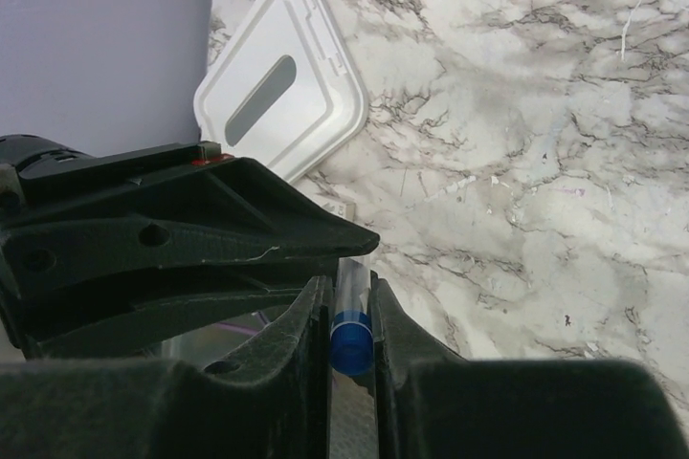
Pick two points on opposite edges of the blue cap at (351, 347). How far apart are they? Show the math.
Physical span ~ 1.8 cm
Edge pixels: (351, 311), (351, 375)
Span in the image = 375 - 311 = 64 px
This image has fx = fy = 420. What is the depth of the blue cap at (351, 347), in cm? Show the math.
Depth = focal length * physical span / span in the image = 420 * 1.8 / 64 = 11.8 cm
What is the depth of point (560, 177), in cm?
32.6
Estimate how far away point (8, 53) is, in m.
0.485
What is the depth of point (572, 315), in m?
0.338
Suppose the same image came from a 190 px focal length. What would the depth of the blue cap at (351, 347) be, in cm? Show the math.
Depth = focal length * physical span / span in the image = 190 * 1.8 / 64 = 5.3 cm
